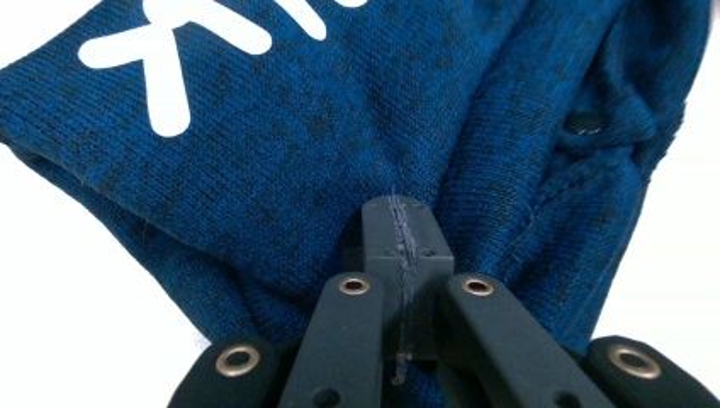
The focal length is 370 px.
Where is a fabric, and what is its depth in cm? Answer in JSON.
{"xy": [223, 118], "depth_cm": 11.7}
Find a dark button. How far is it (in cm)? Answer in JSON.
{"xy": [583, 123], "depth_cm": 15.6}
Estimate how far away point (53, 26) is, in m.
0.153
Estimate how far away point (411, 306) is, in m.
0.081
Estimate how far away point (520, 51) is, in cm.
15.9
